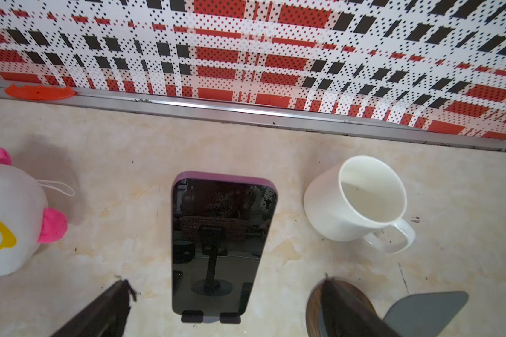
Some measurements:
If the gripper visits the mug and then comes home, is the homeward part of the trip rightward as seen from the wrist camera?
No

If the robot turns its camera a little to the right, does the mug move toward the middle of the view?
Yes

In a depth visualization where nearer surfaces are drawn brighter, which would appear darker, the mug or the phone?
The mug

If pixel size alone were used to judge real size, would that method underestimate or overestimate the phone relative to the mug?
Overestimate

